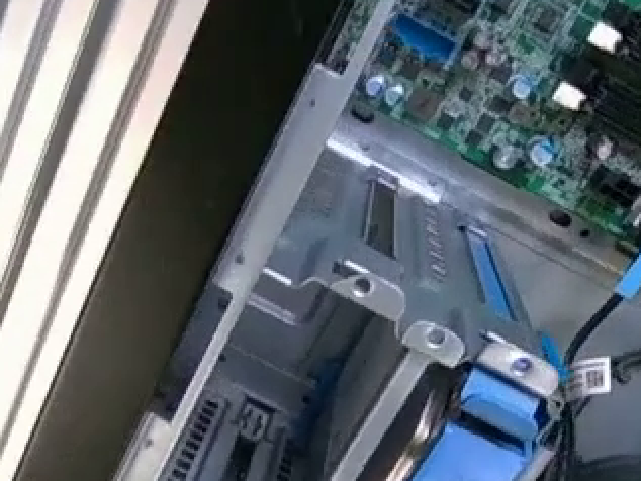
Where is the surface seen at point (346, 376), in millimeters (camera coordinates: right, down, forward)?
(10, 53, 307)

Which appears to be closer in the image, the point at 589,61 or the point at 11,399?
the point at 589,61

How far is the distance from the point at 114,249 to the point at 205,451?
0.167 m

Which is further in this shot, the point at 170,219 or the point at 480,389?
the point at 480,389

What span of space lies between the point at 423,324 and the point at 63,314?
0.231 meters

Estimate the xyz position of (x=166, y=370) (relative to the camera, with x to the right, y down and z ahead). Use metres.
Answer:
(-0.031, 0.026, 0.159)

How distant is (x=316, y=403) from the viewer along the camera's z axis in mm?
338

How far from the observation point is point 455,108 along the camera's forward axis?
294 millimetres

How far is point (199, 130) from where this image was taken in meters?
0.140

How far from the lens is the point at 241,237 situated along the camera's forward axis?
0.151 metres

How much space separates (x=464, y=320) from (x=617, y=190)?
0.130 metres

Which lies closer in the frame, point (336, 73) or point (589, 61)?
point (336, 73)

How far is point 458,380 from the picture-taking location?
0.177 metres

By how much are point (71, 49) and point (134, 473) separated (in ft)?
0.668

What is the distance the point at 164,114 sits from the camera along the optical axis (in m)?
0.140

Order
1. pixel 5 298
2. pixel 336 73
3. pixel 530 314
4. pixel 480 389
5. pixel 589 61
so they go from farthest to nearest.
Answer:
pixel 5 298 → pixel 530 314 → pixel 589 61 → pixel 480 389 → pixel 336 73

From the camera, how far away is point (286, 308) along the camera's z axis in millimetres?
336

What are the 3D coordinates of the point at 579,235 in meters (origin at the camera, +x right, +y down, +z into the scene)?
(0.100, -0.002, 0.312)

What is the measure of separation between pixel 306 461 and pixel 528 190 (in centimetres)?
13.7

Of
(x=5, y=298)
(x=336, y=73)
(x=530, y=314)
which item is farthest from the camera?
(x=5, y=298)

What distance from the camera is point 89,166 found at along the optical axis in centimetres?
33.1

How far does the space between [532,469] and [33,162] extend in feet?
0.791

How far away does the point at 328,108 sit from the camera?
0.143 meters
